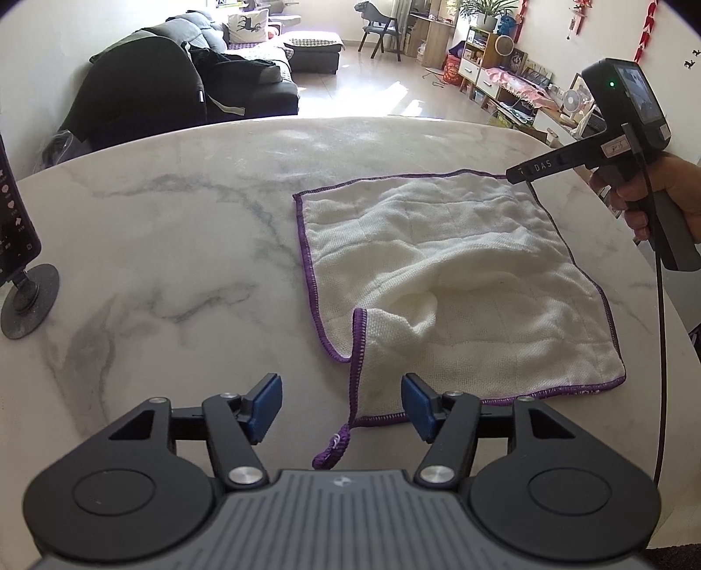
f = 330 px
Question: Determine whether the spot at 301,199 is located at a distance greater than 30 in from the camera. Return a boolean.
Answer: False

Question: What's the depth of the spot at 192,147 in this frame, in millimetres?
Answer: It's 332 mm away.

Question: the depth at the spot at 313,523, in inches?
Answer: About 1.8 in.

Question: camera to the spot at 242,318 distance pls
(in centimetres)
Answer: About 21.0 cm.

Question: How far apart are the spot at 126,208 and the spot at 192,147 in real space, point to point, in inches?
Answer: Approximately 4.7 in.

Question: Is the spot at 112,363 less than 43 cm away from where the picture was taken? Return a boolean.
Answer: True

